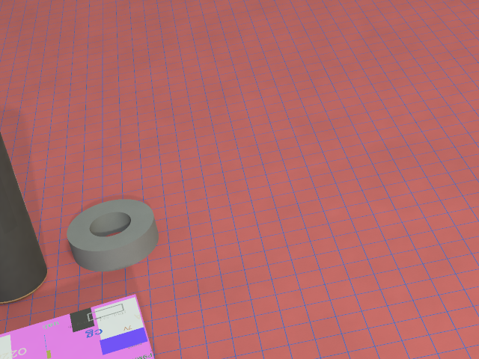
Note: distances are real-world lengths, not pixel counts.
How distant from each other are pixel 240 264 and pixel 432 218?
14.4 centimetres

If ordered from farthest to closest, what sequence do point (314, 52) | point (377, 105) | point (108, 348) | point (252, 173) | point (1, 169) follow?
point (314, 52) > point (377, 105) > point (252, 173) > point (1, 169) > point (108, 348)

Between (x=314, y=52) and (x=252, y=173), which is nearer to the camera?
(x=252, y=173)

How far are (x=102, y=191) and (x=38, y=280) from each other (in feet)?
0.43

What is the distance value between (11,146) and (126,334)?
0.40 metres

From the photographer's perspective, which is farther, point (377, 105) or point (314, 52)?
point (314, 52)

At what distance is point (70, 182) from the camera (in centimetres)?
79.2

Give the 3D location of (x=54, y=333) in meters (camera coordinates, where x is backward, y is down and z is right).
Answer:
(-0.531, 0.090, -0.108)

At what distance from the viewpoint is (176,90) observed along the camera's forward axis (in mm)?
912

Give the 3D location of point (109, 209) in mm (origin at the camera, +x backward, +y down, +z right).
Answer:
(-708, 24, -101)

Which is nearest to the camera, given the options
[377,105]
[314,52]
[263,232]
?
[263,232]

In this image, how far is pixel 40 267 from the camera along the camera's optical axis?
0.66 m

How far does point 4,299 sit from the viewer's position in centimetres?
65.2

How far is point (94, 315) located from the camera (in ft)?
1.77

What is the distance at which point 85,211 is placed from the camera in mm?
712

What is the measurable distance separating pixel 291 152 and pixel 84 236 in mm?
195

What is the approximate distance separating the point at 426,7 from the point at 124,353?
2.025 feet

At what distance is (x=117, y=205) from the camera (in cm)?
71.2

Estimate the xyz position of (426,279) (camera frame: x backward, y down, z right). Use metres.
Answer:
(-0.609, 0.067, 0.125)

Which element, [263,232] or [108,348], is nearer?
[108,348]

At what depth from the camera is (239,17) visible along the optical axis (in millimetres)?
1046

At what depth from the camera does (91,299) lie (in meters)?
0.65

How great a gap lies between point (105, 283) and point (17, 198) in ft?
0.29
